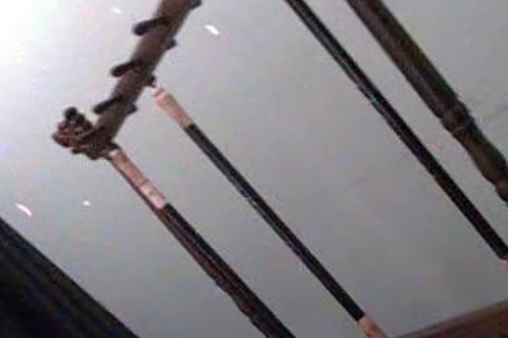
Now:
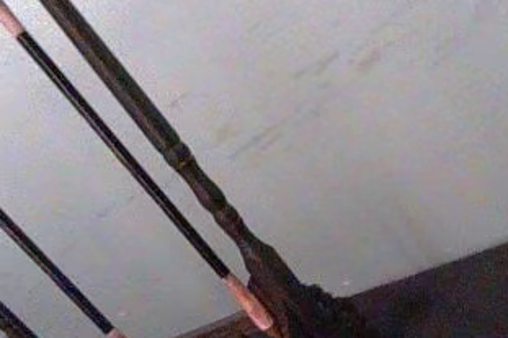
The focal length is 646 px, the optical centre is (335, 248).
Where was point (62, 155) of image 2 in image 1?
[293, 140]
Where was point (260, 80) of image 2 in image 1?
out of view
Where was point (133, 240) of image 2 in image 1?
[361, 225]
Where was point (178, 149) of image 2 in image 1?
[457, 110]
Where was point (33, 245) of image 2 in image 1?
[285, 227]
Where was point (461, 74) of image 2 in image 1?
out of view
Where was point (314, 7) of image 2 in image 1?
out of view
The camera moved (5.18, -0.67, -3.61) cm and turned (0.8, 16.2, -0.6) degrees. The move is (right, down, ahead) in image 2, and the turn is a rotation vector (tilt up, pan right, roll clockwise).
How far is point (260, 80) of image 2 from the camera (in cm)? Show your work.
In image 1: out of view, so can't triangulate
Estimated depth: about 47.2 cm
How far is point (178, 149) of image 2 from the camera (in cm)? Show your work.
In image 1: (457, 110)
Lens distortion: small
With the camera's turn undone = (457, 110) rotated by (-0.8, -16.2, 0.6) degrees = (274, 122)
Disparity in x = 274 - 178 = 96 px
Pixels from centre = 274 - 335 = -61 px
Depth = (focal length * move right - pixels from centre * move ahead) / disparity = (646 * 5.18 - (-61) * (-3.61)) / 96 = (3346.28 - 220.21) / 96 = 3126.07 / 96 = 32.6 cm
